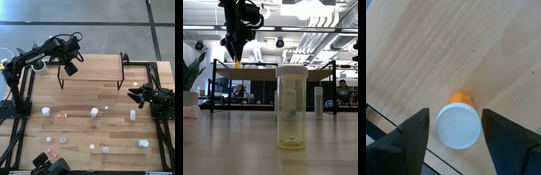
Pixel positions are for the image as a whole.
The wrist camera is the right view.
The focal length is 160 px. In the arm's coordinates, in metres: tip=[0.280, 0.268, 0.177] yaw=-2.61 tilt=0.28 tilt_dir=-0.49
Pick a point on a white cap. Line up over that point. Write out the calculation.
White cap: pixel (457, 123)
Where the gripper would land: (459, 116)
Gap right in the picture ≈ 0.001 m
Gap up in the picture ≈ 0.002 m
Picture right, in the arm's axes = (cos(yaw), sin(yaw)) = (cos(-2.61), sin(-2.61)) = (-0.862, -0.507)
Picture up, in the arm's axes = (-sin(yaw), cos(yaw)) = (0.507, -0.862)
Move = gap right × picture right + gap up × picture up = 0.001 × (-0.862, -0.507) + 0.002 × (0.507, -0.862) = (0.000, -0.002) m
Goal = tip + move = (0.280, 0.268) + (0.000, -0.002) = (0.280, 0.266) m
Length of the move = √(0.000² + (-0.002)²) = 0.002 m
Lined up already (within 0.02 m)? 0.002 < 0.02, so yes
